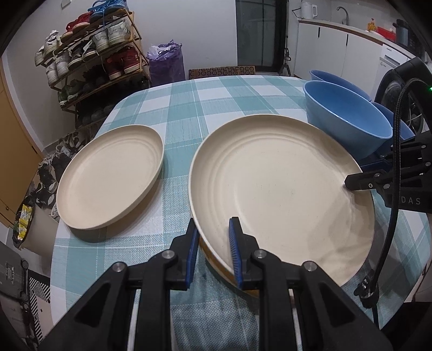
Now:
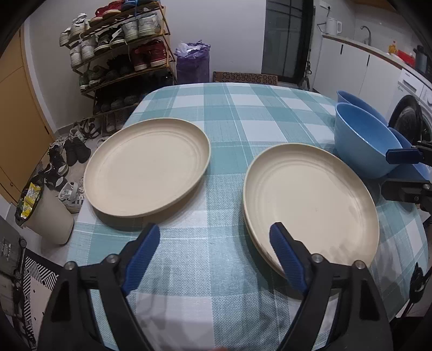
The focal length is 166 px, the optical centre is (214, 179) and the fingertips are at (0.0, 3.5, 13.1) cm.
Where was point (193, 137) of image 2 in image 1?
[153, 141]
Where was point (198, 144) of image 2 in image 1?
[157, 148]
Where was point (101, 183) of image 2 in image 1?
[73, 199]
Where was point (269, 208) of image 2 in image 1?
[229, 200]
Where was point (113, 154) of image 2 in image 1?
[82, 169]
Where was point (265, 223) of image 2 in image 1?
[225, 218]
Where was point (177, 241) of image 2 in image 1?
[135, 249]
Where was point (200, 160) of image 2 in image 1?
[156, 164]
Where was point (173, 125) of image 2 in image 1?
[135, 132]
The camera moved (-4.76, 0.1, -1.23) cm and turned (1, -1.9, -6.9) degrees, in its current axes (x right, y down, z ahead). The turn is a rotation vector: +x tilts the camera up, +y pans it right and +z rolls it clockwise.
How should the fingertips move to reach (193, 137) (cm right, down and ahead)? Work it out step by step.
Same point in image 1: (153, 141)
Lens distortion: too large to triangulate
Depth ≈ 25.9 cm
Right of the camera ≈ -3.4 cm
Down from the camera ≈ -6.8 cm
Offset = (right, down, depth) - fingertips = (-3.4, -6.8, 25.9) - (0.0, 3.5, 13.1) = (-3.4, -10.3, 12.8) cm
Between the fingers? no
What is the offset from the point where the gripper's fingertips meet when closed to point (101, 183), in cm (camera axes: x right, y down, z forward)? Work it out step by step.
Same point in image 1: (73, 199)
Lens distortion: too large to triangulate
Depth ≈ 20.4 cm
Right of the camera ≈ -16.7 cm
Down from the camera ≈ 0.7 cm
Offset = (right, down, depth) - fingertips = (-16.7, 0.7, 20.4) - (0.0, 3.5, 13.1) = (-16.7, -2.8, 7.3) cm
Between the fingers? no
